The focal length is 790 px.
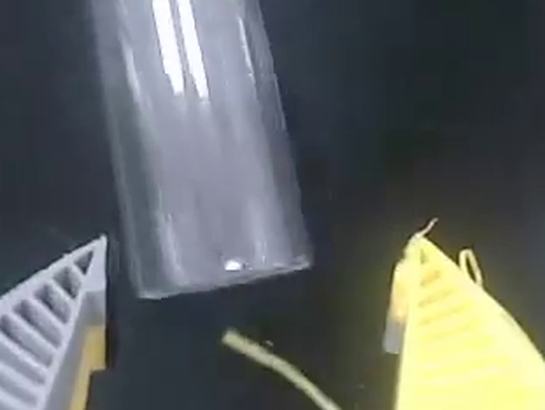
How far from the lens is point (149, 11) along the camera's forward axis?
178 mm

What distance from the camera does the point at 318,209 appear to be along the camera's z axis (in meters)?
0.216

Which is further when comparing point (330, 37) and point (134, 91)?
point (330, 37)

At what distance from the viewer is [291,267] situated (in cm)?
17.8

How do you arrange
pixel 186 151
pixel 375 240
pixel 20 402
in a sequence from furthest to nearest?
pixel 375 240
pixel 186 151
pixel 20 402

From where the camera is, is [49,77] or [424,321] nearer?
[424,321]

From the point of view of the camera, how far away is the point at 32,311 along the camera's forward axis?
10.9 cm

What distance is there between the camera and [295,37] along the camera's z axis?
22.1 cm

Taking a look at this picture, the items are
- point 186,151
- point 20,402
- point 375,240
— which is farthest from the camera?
point 375,240

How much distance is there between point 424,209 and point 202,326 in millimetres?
69

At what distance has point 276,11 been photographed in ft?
0.725

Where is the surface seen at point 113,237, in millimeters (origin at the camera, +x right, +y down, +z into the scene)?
(-41, 8, 203)

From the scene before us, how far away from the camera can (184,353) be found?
204 mm

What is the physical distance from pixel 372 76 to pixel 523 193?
0.172 ft

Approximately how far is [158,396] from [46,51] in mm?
94

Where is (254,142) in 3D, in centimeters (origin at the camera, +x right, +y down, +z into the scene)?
(-0.4, -1.4, 17.7)

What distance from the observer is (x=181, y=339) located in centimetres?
20.4

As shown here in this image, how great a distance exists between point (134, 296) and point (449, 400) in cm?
11.7

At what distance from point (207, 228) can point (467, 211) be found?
8.4cm

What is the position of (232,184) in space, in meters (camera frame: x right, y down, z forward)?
(-0.009, -0.004, 0.175)

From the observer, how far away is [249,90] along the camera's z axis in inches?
7.01

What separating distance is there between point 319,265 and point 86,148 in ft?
0.226

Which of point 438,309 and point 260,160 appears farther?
point 260,160
